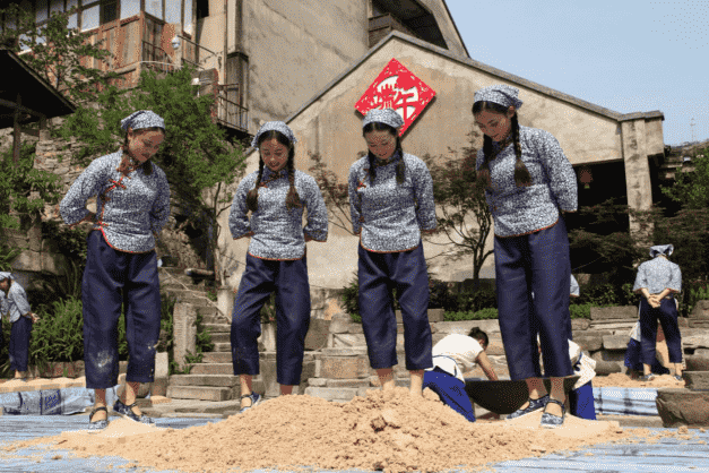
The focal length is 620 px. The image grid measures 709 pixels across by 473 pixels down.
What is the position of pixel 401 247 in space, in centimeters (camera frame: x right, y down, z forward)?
(29, 7, 382)

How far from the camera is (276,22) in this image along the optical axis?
20.2 meters

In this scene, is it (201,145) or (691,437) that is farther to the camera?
(201,145)

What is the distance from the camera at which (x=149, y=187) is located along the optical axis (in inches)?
154

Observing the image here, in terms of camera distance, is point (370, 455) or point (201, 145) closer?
point (370, 455)

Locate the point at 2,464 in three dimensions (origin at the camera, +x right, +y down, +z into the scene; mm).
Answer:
(-1441, 933, 2521)

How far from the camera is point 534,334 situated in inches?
135

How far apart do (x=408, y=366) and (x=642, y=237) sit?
29.5 ft

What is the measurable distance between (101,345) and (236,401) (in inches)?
205

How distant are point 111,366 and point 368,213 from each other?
1830mm

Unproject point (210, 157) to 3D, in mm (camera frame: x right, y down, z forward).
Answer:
(-3648, -1997, 15628)

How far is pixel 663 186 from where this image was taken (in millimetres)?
14126

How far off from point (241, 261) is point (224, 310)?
3.53 metres

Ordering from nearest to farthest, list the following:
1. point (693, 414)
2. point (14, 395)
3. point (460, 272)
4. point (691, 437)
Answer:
point (691, 437)
point (693, 414)
point (14, 395)
point (460, 272)

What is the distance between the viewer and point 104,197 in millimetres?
3806

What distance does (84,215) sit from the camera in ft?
12.6

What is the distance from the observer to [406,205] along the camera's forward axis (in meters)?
3.94

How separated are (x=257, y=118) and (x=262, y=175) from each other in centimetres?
1538

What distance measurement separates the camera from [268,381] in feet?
28.6

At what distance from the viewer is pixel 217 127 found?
16.0 meters

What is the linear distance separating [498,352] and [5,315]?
7658mm

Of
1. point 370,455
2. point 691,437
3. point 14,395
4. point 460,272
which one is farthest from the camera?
point 460,272

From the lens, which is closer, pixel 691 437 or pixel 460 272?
pixel 691 437
